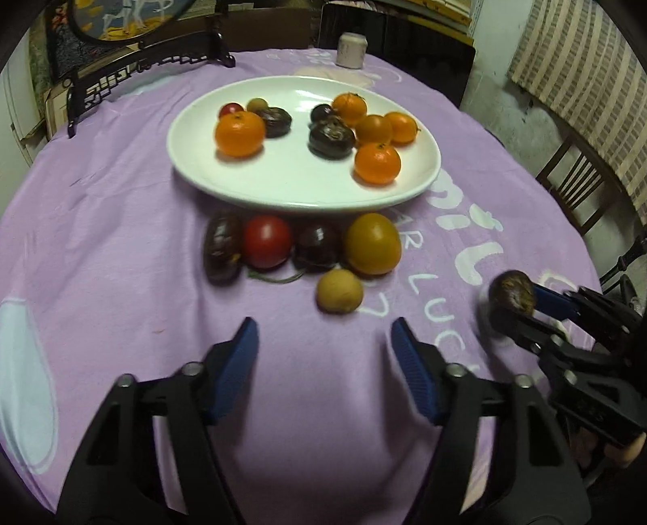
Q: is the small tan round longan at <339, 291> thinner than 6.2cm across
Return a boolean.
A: true
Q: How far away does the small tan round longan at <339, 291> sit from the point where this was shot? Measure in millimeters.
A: 126mm
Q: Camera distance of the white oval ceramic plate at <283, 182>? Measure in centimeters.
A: 18.4cm
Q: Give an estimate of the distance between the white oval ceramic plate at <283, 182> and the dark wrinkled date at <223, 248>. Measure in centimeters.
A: 8.7cm
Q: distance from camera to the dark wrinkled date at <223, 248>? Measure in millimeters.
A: 118mm
